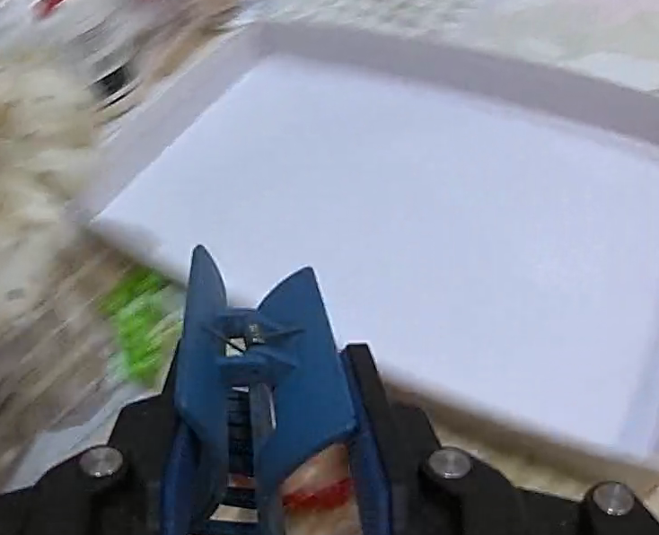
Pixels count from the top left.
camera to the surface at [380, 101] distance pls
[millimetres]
347 millimeters.

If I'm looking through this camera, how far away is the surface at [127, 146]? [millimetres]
329 millimeters.

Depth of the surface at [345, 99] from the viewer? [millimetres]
355 millimeters.

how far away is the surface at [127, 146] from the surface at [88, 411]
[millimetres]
173 millimeters.

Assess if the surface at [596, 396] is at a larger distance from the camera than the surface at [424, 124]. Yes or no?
No.

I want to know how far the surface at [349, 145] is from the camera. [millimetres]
325 millimeters.

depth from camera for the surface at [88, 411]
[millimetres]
244 millimeters.

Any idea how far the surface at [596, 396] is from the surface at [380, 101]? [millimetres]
228 millimeters.

